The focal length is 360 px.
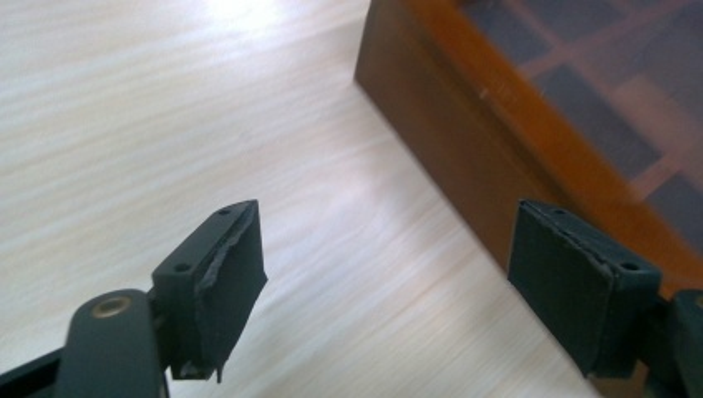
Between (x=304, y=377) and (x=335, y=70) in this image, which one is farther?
(x=335, y=70)

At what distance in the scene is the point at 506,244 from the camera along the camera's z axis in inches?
6.31

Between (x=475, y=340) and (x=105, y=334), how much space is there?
5.53 inches

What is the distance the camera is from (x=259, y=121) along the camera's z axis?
18.4cm

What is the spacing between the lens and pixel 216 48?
0.200m

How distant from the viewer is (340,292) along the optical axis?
15.3 centimetres

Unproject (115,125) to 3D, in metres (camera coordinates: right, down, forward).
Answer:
(-0.113, -0.035, 0.170)

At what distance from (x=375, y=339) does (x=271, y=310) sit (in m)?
0.044

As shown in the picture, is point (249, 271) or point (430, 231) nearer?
point (249, 271)

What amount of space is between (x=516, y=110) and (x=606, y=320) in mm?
90

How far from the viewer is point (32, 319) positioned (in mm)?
129

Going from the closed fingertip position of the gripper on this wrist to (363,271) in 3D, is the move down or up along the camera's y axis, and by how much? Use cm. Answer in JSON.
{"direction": "down", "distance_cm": 2.4}

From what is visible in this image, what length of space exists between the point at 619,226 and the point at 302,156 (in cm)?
13.1

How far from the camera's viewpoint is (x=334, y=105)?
19.6cm

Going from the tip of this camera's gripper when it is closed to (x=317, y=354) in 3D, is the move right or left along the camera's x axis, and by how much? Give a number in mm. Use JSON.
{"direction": "left", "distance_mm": 23}

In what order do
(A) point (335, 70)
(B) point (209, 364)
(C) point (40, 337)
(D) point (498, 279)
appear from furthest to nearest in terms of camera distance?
(A) point (335, 70), (D) point (498, 279), (C) point (40, 337), (B) point (209, 364)

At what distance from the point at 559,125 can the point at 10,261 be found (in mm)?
212

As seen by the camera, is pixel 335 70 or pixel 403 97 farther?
pixel 335 70

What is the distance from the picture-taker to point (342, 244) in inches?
6.40

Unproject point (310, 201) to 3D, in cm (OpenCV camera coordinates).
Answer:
(-1.9, 0.1, 16.9)

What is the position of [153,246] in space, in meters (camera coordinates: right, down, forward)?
(-0.082, 0.019, 0.148)

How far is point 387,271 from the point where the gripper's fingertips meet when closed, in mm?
53

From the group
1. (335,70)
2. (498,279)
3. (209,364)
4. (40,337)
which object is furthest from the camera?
(335,70)

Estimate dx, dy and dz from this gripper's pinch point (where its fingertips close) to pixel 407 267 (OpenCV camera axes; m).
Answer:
(0.015, 0.023, 0.049)

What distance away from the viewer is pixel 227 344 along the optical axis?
0.074 meters

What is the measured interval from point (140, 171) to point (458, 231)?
0.151 m

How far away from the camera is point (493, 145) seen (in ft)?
0.469
